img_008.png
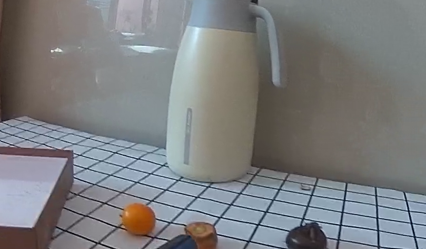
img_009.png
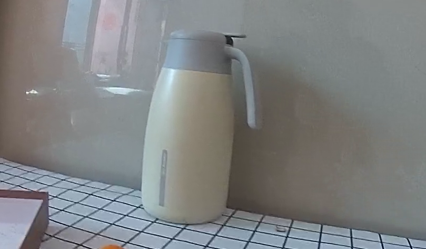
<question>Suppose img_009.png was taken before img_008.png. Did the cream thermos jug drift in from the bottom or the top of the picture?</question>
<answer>The bottom.</answer>
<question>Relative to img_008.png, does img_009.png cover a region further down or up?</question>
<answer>Up.</answer>
